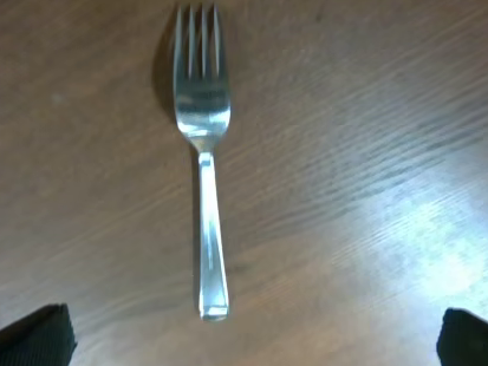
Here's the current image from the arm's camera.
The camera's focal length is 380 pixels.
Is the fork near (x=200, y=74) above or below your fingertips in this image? In the image, the fork near (x=200, y=74) is above the fingertips.
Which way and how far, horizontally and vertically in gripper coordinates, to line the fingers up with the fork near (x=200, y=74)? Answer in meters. The gripper should go 0.03m left and 0.04m up.
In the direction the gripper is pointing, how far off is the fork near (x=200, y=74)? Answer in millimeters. 122mm ahead.
